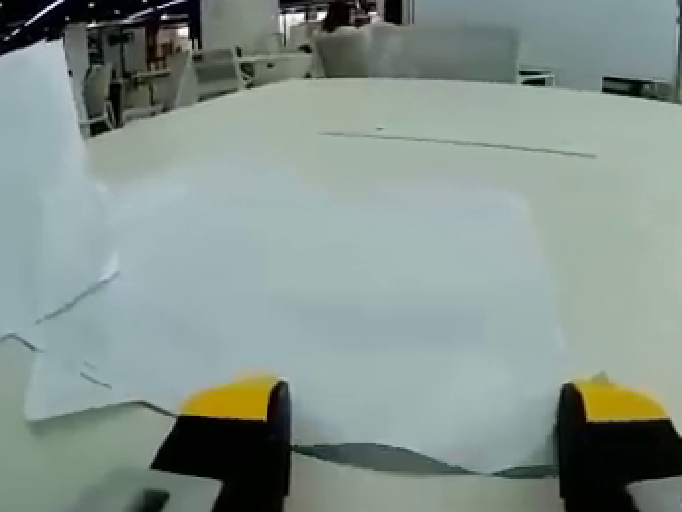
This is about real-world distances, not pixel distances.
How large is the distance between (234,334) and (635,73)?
1361 millimetres

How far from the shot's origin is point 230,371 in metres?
0.152

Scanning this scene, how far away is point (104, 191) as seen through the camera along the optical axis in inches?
14.07

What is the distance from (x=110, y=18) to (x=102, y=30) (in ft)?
0.692

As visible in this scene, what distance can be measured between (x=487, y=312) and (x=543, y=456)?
0.074 m

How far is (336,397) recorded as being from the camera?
0.450 feet

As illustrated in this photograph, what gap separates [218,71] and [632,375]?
367.3cm

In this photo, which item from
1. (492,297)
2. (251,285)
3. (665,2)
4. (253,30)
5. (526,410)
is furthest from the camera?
(253,30)

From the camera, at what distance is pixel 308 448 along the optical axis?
0.120 metres

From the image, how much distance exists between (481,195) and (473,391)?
17.9 centimetres

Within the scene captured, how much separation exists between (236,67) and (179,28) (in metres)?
3.129

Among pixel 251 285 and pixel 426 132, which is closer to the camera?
pixel 251 285

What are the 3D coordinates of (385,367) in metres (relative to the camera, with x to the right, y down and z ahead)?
(0.015, 0.041, 0.147)

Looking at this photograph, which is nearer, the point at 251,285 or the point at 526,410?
the point at 526,410

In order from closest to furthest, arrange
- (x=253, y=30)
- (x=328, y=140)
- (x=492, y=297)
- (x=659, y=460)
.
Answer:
(x=659, y=460) < (x=492, y=297) < (x=328, y=140) < (x=253, y=30)

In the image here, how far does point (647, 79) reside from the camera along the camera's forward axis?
37.13 inches

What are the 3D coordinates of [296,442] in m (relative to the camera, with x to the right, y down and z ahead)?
(-0.016, 0.059, 0.122)

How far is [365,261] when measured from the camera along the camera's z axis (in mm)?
214

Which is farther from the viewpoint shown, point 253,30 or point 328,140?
point 253,30

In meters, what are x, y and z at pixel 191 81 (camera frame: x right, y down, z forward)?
(-1.001, -1.056, 2.351)

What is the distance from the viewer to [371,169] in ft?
1.127

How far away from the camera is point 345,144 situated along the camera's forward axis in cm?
42.4

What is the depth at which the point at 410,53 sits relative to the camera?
103.7cm
